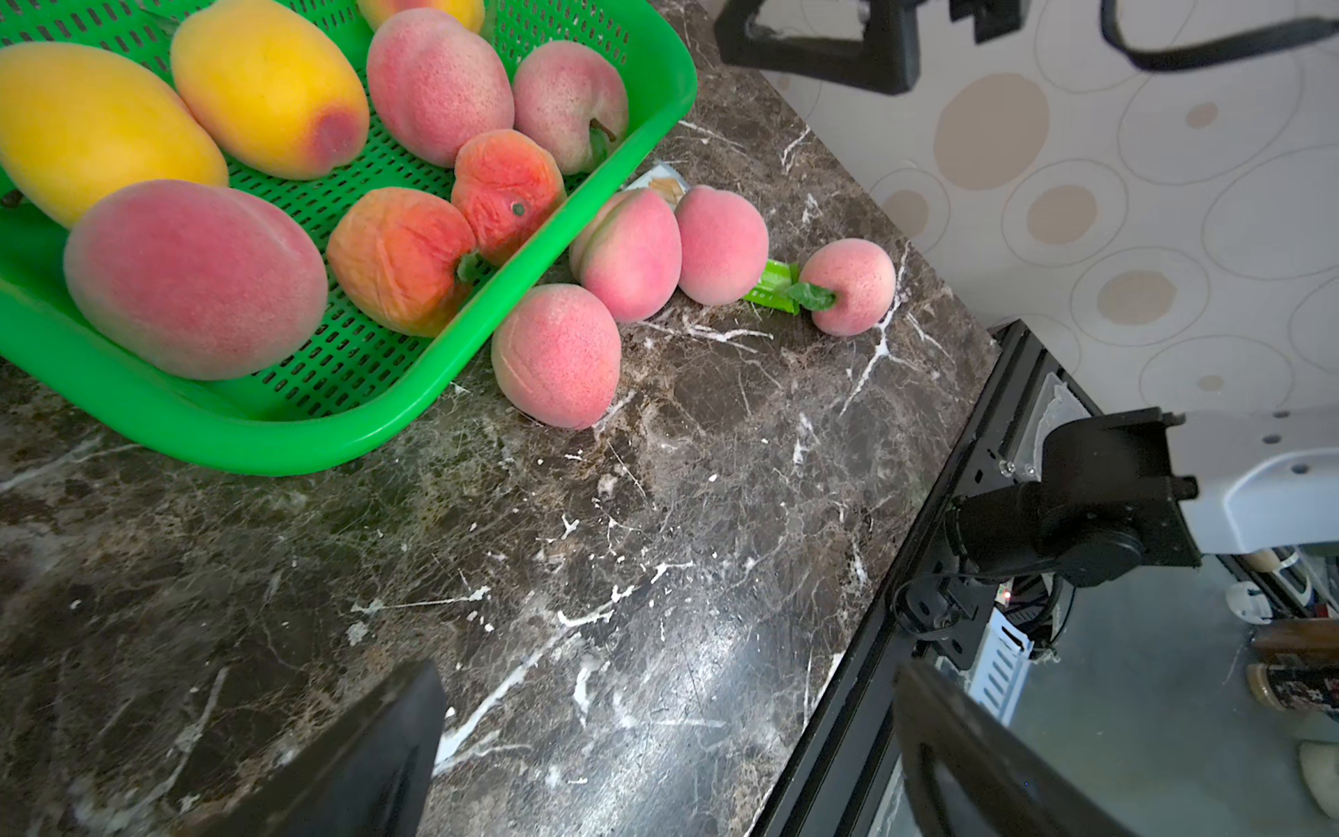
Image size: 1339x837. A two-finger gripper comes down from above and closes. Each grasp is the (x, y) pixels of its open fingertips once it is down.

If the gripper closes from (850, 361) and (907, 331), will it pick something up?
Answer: No

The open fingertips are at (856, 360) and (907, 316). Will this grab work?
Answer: No

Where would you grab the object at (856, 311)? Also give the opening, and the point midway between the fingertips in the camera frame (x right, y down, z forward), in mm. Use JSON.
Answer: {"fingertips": [[814, 242], [870, 333]], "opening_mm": 88, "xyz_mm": [149, -100, 395]}

